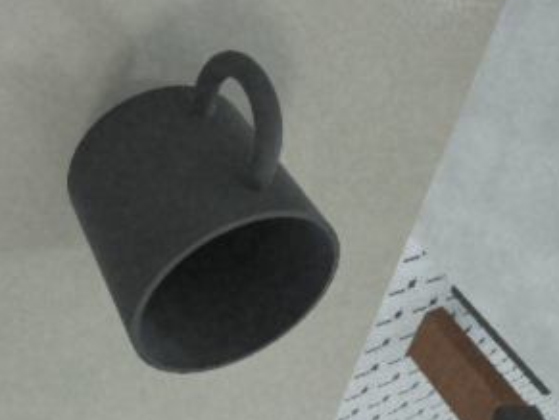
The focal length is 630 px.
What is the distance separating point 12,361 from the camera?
334 mm

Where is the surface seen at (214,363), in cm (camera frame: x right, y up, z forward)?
(-2.8, -6.6, 27.0)

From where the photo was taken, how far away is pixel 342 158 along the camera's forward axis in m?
0.357

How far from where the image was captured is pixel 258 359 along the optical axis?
0.463 meters

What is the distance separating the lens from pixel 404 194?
1.354 feet

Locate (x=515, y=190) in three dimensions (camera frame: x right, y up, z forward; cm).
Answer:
(28.9, 2.3, 77.4)

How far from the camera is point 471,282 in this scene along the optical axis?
876mm

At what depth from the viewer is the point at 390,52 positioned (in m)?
0.320

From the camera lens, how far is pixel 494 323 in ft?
2.802

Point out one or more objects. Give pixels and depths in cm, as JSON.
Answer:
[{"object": "mug", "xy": [189, 194], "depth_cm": 22.3}]

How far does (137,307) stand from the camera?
218mm
